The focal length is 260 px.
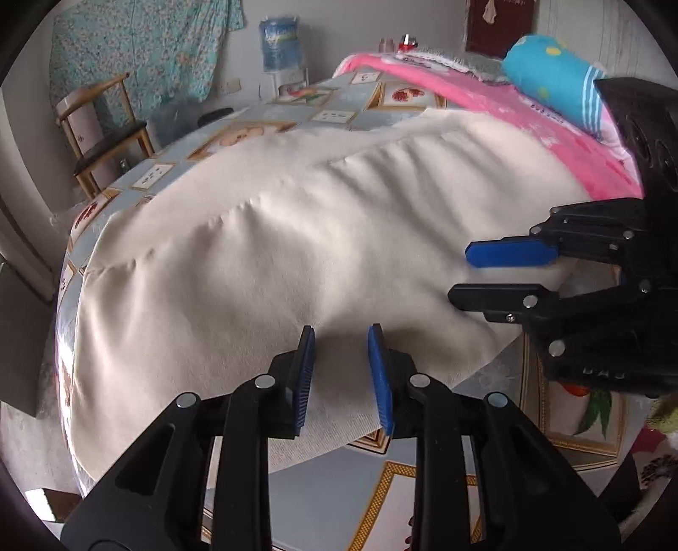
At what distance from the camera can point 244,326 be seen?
4.86 inches

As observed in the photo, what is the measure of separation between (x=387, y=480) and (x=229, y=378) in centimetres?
9.3

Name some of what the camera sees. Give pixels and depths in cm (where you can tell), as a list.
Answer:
- water dispenser (282, 47)
- pink blanket (572, 140)
- blue pillow (547, 81)
- wooden chair (102, 136)
- large cream garment (297, 237): 15.7 cm
- patterned bed sheet (325, 494)

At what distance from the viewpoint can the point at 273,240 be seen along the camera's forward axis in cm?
15.7

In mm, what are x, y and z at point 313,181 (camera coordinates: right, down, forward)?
(-19, -61, 174)

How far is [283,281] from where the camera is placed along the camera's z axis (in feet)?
0.47

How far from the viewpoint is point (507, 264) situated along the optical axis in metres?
0.14

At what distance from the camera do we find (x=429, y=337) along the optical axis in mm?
125

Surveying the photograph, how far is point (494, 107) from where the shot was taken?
1.137ft

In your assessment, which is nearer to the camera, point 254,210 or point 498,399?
point 498,399

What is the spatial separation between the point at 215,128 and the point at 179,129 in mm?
1283

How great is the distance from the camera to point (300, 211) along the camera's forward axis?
0.17 m

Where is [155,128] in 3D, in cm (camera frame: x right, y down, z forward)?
(-112.8, -85.9, 110.4)

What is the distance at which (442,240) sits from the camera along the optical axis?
157 mm

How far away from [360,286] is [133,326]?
0.14 meters

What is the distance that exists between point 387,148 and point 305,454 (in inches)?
8.56

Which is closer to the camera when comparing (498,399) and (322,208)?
(498,399)

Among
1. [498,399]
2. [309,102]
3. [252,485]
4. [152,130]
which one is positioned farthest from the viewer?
[152,130]
